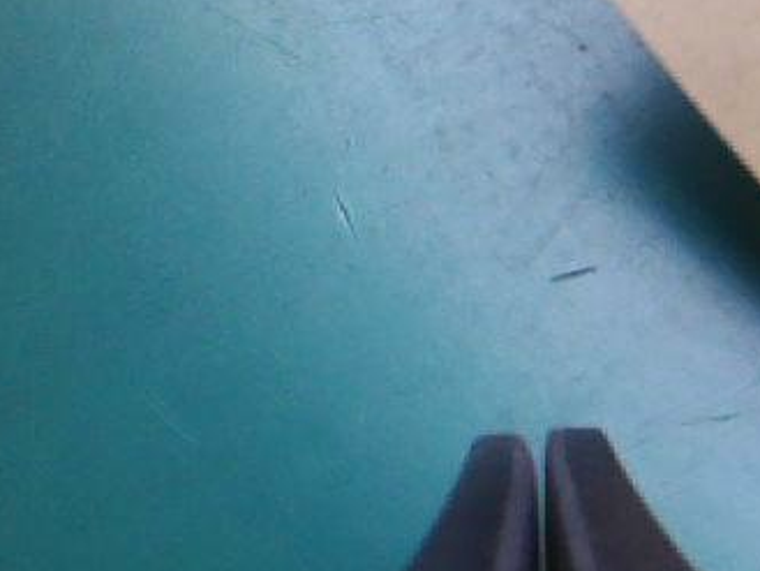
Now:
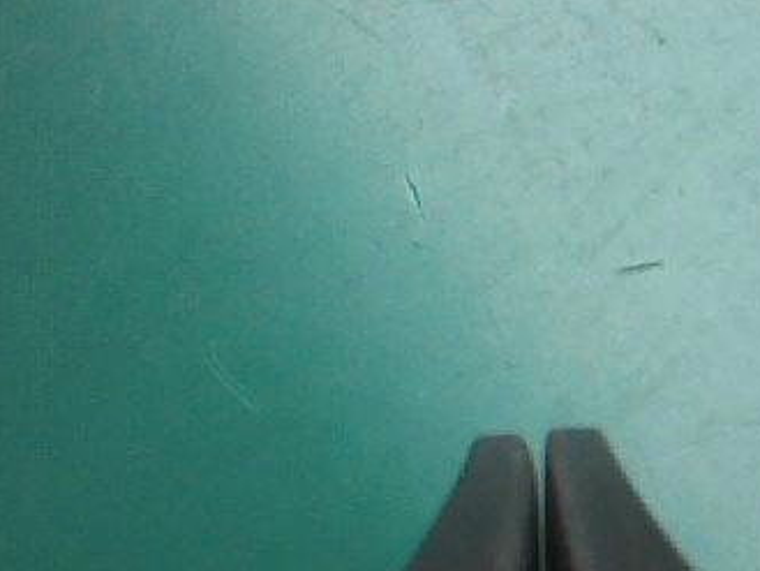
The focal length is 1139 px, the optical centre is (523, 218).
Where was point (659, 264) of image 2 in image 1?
[592, 270]
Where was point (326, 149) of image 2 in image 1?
[256, 175]
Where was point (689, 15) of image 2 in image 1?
[608, 21]
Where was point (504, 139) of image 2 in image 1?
[432, 155]
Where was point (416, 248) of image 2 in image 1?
[351, 269]
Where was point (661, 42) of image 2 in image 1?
[582, 50]
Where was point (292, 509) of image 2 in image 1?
[239, 538]
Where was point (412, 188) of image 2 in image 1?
[343, 209]
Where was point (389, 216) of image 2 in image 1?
[321, 238]
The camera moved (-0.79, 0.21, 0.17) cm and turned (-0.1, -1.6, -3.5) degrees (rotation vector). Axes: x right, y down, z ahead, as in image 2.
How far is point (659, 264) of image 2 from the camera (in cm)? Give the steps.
Same point in image 1: (592, 270)
Lens distortion: small
Corrected for the turn = (592, 270) rotated by (0.1, 1.6, 3.5) degrees = (621, 273)
Disparity in x = 621 − 659 = -38 px
Pixels from centre = 621 − 523 = 98 px
Depth = (focal length × move right − pixels from centre × move ahead) ÷ disparity = (1139 × (-0.79) − 98 × 0.17) ÷ (-38) = (-899.81 − 16.66) ÷ (-38) = -916.47 ÷ (-38) = 24.1 cm
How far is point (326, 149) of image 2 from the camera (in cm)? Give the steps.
Same point in image 1: (256, 175)
Lens distortion: small
Corrected for the turn = (256, 175) rotated by (0.1, 1.6, 3.5) degrees = (292, 158)
Disparity in x = 292 − 326 = -34 px
Pixels from centre = 292 − 523 = -231 px
Depth = (focal length × move right − pixels from centre × move ahead) ÷ disparity = (1139 × (-0.79) − (-231) × 0.17) ÷ (-34) = (-899.81 − (-39.27)) ÷ (-34) = -860.54 ÷ (-34) = 25.3 cm
